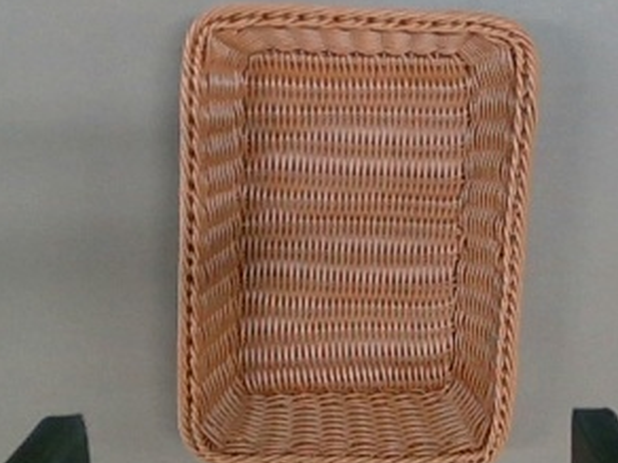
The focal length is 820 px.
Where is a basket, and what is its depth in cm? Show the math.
Position in the image: (360, 140)
Opposite edges: (183, 236), (524, 243)
Apparent size = sqrt((524 - 183)**2 + (243 - 236)**2) = 341 px
Real size ~ 24.2 cm
Distance = focal length * real size / apparent size = 820 * 24.2 / 341 = 58.2 cm
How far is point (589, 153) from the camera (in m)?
0.636
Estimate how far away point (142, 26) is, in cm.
61.0
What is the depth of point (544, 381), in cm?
66.3
